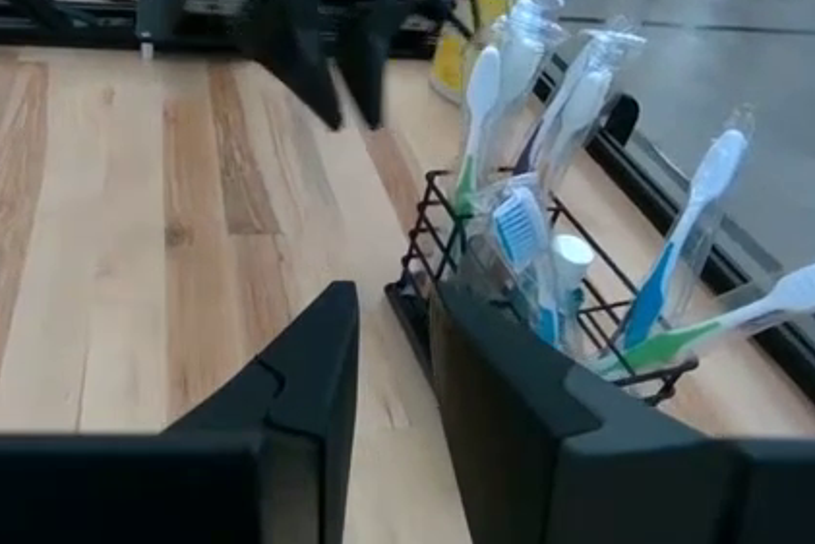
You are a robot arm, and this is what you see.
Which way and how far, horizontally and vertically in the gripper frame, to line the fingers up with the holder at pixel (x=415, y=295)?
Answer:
right by 40 mm / down by 143 mm
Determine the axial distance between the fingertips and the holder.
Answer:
about 261 mm
